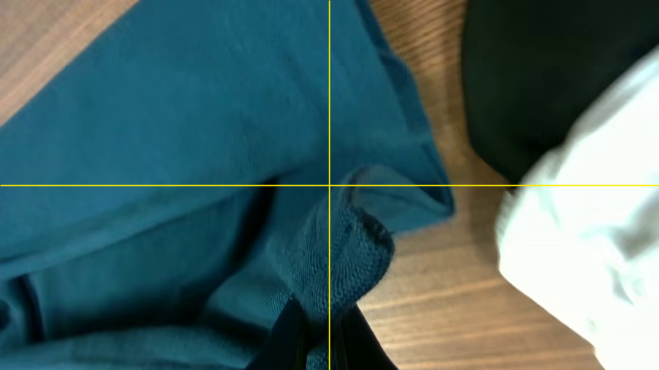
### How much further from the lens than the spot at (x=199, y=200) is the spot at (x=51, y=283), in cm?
9.2 centimeters

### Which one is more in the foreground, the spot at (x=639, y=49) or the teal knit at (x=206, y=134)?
the spot at (x=639, y=49)

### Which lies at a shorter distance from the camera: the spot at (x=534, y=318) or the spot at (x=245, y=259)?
the spot at (x=534, y=318)

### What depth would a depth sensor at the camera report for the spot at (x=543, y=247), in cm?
15.0 centimeters

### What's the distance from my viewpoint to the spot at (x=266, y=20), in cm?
18.6 centimeters

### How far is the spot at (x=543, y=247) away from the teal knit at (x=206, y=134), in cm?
20.4 centimeters

